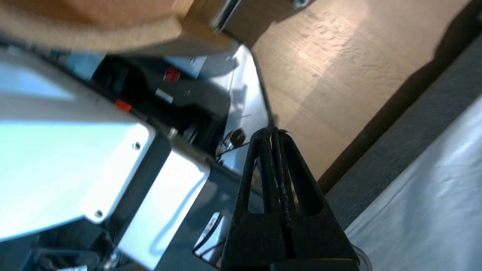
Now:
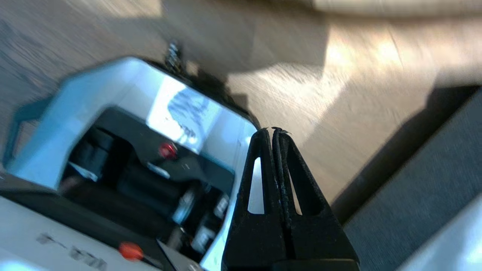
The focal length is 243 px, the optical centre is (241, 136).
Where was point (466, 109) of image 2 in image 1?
[469, 50]
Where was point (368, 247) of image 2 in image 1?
[360, 184]
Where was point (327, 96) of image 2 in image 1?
[331, 49]
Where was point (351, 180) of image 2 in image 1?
[354, 136]
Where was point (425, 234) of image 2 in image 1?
[412, 158]
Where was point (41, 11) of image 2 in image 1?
out of view
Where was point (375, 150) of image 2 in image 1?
[379, 106]
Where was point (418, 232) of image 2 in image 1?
[406, 158]
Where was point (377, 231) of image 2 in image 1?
[370, 170]
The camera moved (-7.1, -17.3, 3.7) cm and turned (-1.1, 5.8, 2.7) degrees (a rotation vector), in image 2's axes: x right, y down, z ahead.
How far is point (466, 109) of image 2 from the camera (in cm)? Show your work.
Same point in image 1: (469, 50)
Lens distortion: small
Without the rotation = (469, 50) rotated by (1.1, -5.8, -2.7) degrees = (424, 43)
Parallax in y = 43 - 109 = -66 px
Pixels from centre = 43 - 136 = -93 px
Depth = (focal length × move down - pixels from centre × move ahead) / parallax = (243 × (-17.3) - (-93) × 3.7) / (-66) = (-4203.9 - (-344.1)) / (-66) = -3859.8 / (-66) = 58.5 cm
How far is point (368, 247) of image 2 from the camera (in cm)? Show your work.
Same point in image 1: (360, 184)
Lens distortion: small
Without the rotation = (360, 184) rotated by (1.1, -5.8, -2.7) degrees = (332, 172)
Parallax in y = 172 - 247 = -75 px
Pixels from centre = 172 - 136 = 36 px
Depth = (focal length × move down - pixels from centre × move ahead) / parallax = (243 × (-17.3) - 36 × 3.7) / (-75) = (-4203.9 - 133.2) / (-75) = -4337.1 / (-75) = 57.8 cm
